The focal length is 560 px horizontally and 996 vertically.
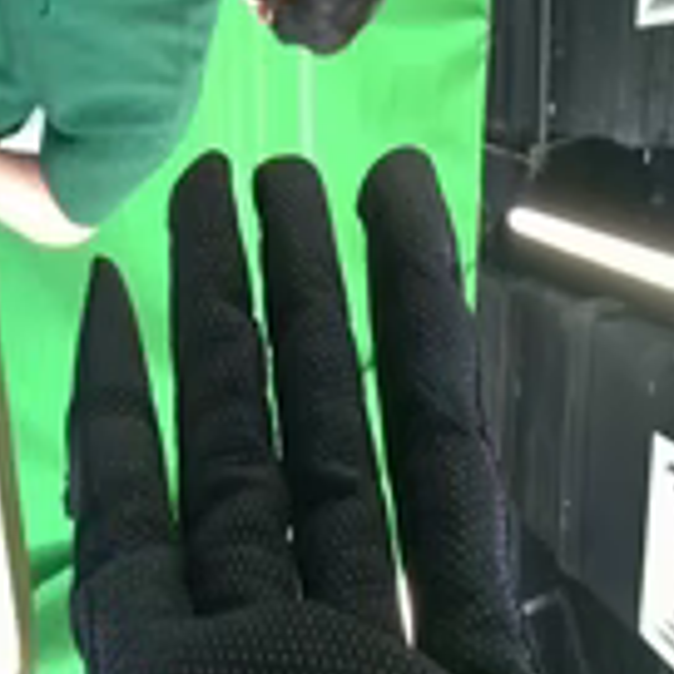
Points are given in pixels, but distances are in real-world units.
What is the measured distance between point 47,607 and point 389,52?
42.80 inches

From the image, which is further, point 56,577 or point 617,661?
point 617,661

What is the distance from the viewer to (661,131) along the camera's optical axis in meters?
1.707

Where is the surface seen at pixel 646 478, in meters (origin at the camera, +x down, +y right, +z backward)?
(0.240, 0.912, -1.729)

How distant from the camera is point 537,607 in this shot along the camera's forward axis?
221.4 centimetres

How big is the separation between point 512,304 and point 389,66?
104.3cm

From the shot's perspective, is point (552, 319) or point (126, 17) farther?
point (552, 319)

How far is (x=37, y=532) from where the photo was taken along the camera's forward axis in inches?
48.15

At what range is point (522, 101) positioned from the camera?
6.958 ft

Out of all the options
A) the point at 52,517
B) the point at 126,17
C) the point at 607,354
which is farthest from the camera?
the point at 607,354

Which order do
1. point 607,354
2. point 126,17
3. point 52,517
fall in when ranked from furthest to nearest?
1. point 607,354
2. point 52,517
3. point 126,17

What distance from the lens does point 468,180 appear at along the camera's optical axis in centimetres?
137.7

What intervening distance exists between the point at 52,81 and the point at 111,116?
0.269 feet

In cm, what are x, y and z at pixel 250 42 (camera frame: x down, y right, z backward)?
(-35.3, -18.8, -121.6)

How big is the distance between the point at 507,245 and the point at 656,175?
0.499 m

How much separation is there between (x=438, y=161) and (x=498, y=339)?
0.974m

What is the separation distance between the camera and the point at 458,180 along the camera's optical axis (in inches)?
53.91

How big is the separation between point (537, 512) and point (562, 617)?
273 millimetres

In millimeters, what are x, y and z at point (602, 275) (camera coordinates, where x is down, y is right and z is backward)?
(-109, 864, -1938)

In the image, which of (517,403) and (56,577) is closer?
(56,577)

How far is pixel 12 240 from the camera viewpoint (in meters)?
1.174

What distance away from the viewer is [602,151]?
1981 millimetres

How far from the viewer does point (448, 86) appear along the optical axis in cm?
135.2
